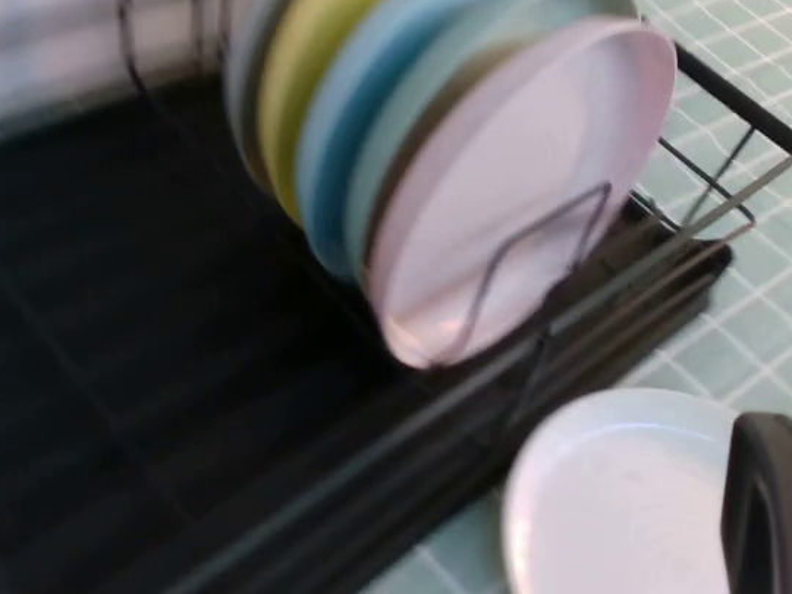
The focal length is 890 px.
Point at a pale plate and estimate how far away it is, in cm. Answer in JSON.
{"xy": [562, 121], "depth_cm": 41.7}
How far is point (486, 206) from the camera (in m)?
0.418
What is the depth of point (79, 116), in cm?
52.1
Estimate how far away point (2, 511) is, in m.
0.362
